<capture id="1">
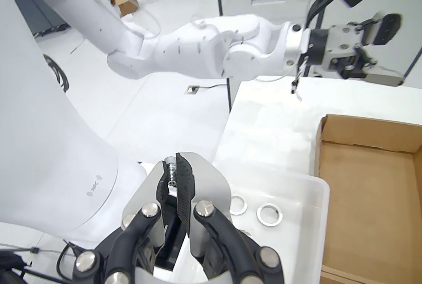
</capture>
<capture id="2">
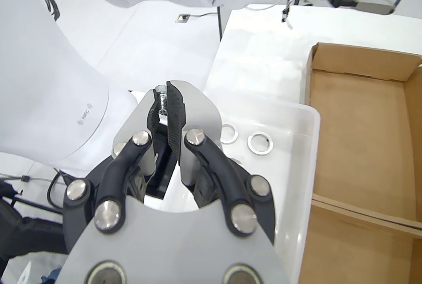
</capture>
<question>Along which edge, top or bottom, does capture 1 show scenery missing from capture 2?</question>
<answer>top</answer>
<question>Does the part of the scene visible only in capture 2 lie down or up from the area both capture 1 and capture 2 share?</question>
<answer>down</answer>
